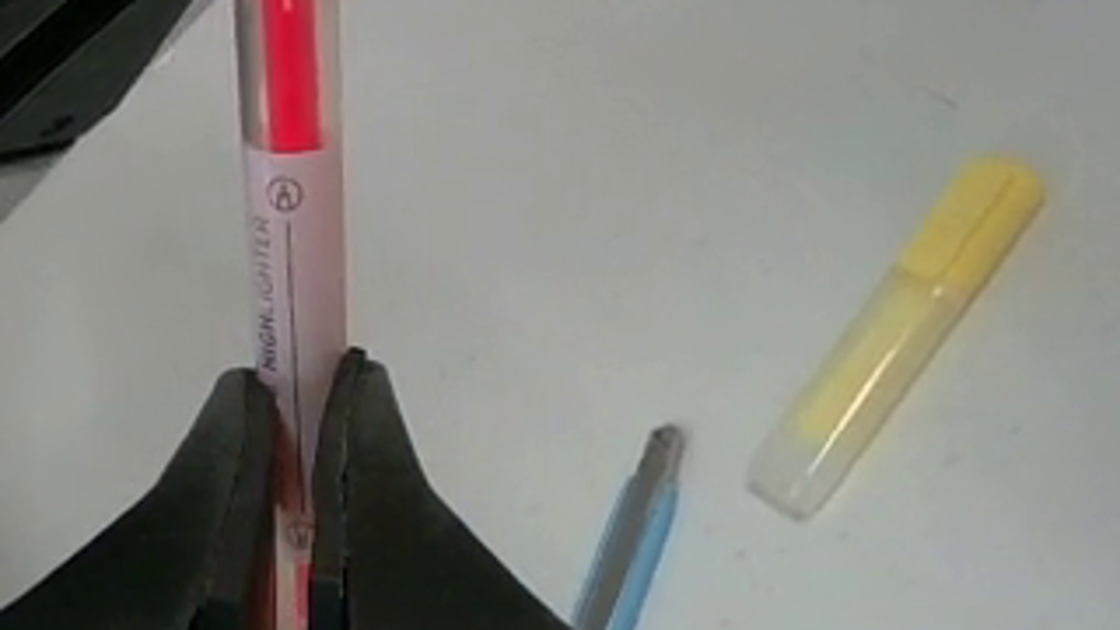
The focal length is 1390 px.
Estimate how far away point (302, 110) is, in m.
0.133
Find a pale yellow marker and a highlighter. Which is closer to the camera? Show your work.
Pale yellow marker: pixel (904, 334), depth ≈ 38.4 cm
Highlighter: pixel (281, 33), depth ≈ 13.1 cm
Depths: 13.1 < 38.4
Closer to the camera: highlighter
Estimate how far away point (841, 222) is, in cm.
43.0
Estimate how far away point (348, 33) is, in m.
0.657
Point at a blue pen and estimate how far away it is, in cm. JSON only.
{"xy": [631, 540], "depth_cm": 40.8}
